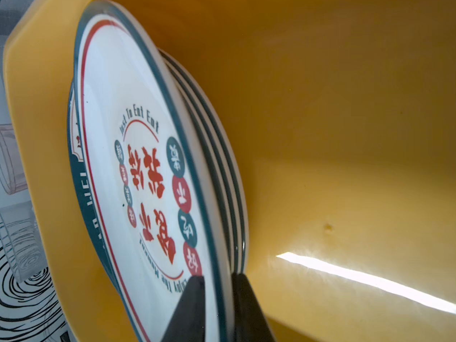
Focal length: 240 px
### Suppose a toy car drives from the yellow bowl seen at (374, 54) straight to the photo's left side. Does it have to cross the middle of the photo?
yes

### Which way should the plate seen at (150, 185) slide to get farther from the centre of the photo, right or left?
left

